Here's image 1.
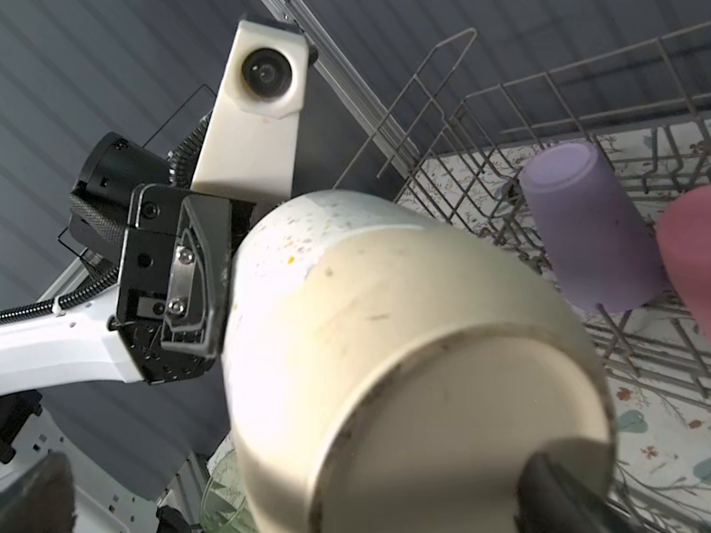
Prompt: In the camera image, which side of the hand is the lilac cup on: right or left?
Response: Right

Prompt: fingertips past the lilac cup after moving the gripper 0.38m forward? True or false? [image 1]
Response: True

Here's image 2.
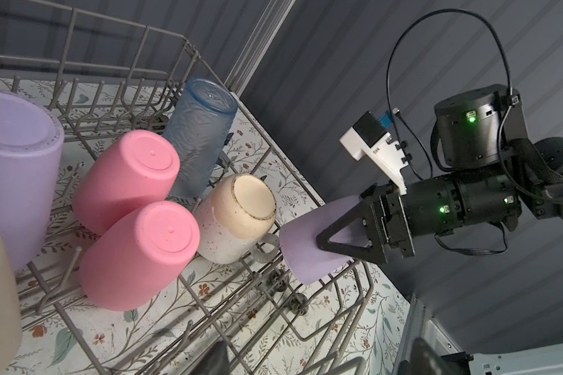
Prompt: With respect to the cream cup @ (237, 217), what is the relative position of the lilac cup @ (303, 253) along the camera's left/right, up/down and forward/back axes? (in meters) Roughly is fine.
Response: 0.08m to the right, 0.04m down, 0.01m back

